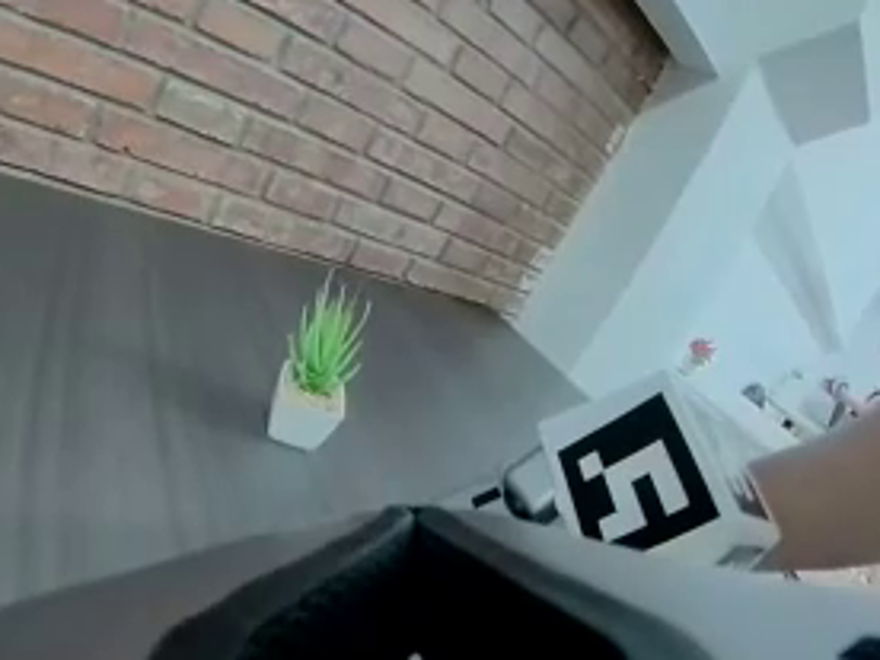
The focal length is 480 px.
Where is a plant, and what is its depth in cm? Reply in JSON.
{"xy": [333, 320], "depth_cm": 36.2}
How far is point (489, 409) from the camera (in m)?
0.591
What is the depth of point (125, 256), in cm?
47.7
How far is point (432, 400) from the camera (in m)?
0.543
